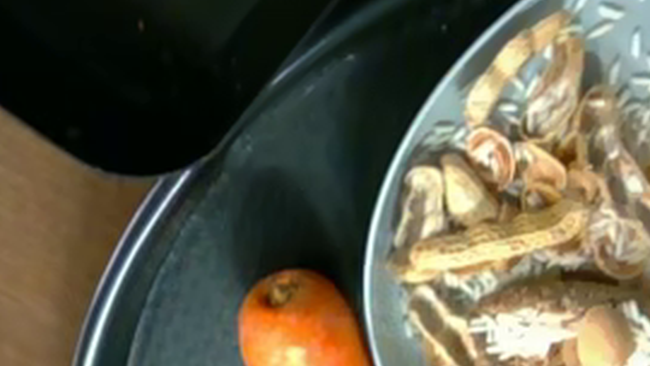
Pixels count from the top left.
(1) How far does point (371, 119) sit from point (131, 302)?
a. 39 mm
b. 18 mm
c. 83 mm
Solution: c
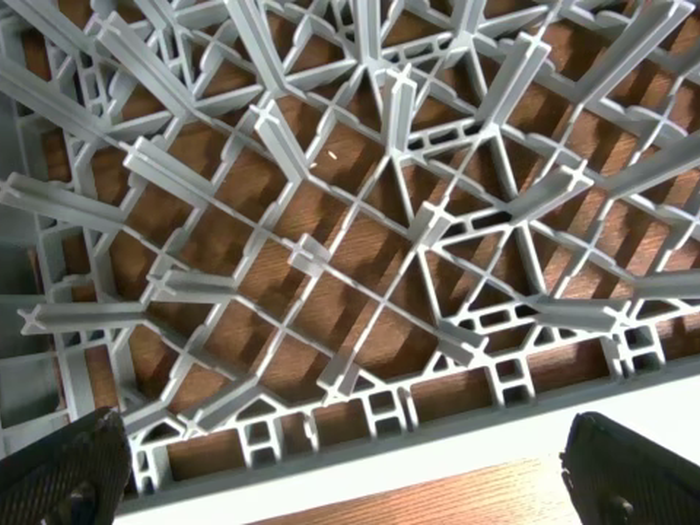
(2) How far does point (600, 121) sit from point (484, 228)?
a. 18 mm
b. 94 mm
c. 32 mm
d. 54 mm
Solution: b
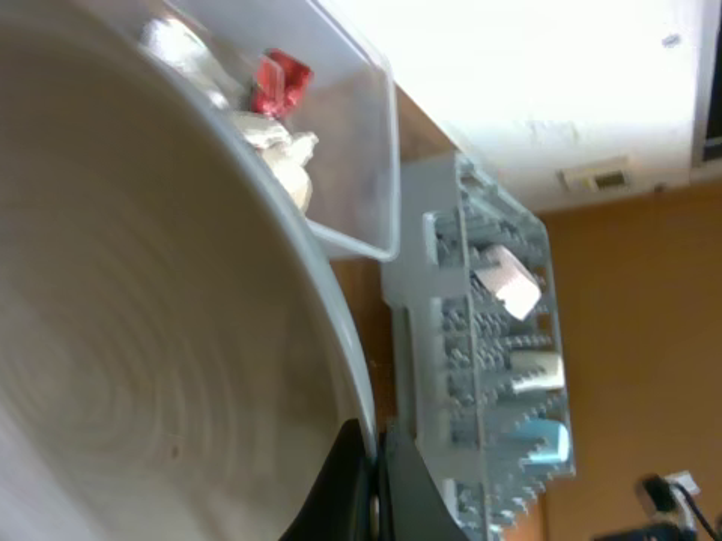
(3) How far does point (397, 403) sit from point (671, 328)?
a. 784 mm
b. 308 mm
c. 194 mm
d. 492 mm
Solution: a
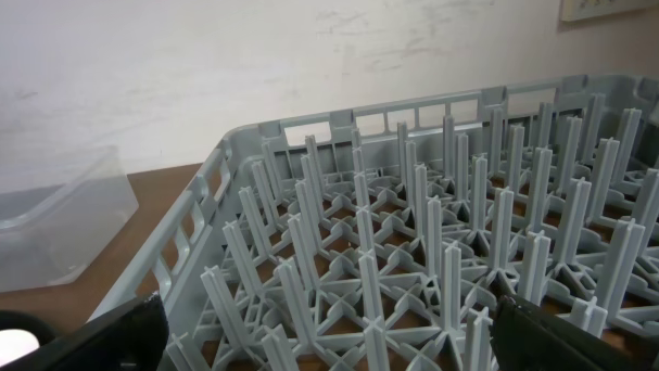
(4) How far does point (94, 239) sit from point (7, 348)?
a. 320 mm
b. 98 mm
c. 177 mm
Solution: c
